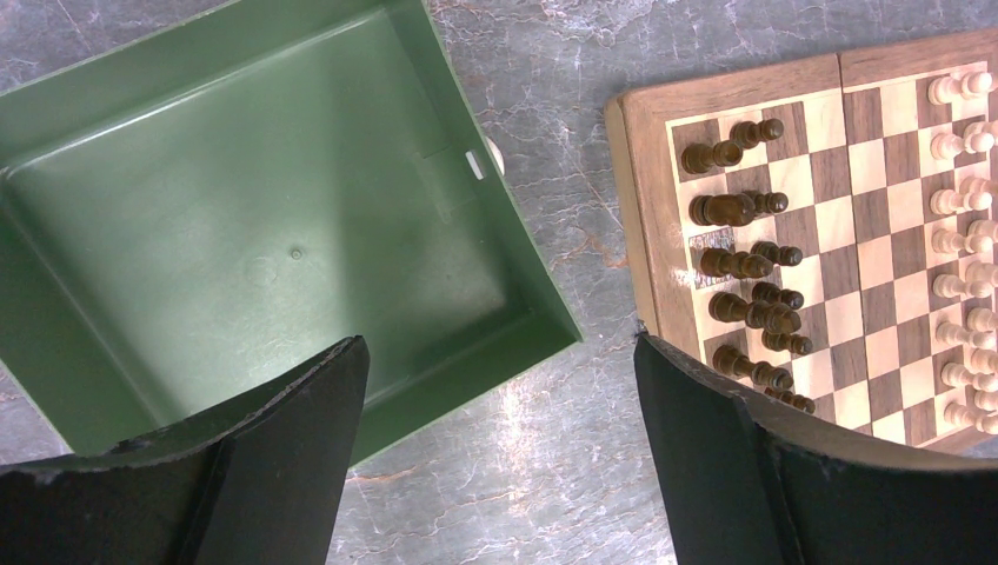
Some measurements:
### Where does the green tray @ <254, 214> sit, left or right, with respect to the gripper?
Left.

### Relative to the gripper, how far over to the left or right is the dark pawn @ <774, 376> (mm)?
Right 161 mm.

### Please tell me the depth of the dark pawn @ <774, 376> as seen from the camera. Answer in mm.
300 mm.

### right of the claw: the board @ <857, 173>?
Yep.

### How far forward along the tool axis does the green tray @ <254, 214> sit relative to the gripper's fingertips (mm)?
103 mm.

